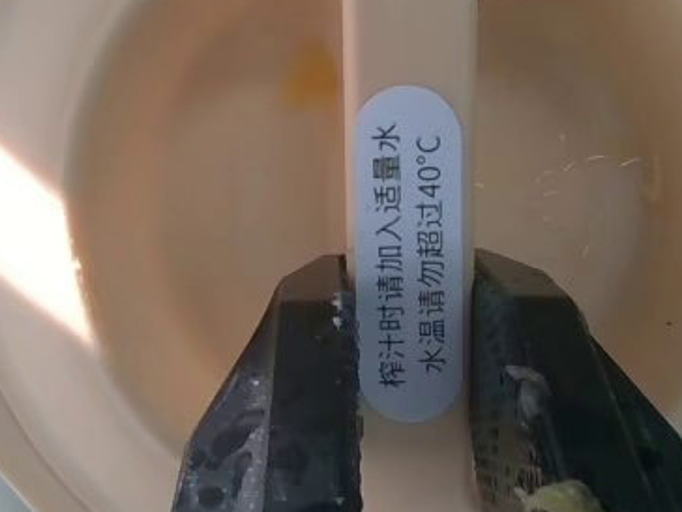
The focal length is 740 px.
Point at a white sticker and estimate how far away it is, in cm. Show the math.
Location: (405, 179)
Endpoints: (406, 87), (410, 420)
Span in the image = √((410 − 406)² + (420 − 87)²) = 333 px
Physical span ≈ 4.0 cm
Depth = focal length × physical span / span in the image = 740 × 4.0 / 333 = 8.9 cm
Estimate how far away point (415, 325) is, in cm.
8.7
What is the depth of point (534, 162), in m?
0.12
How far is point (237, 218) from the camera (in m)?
0.12
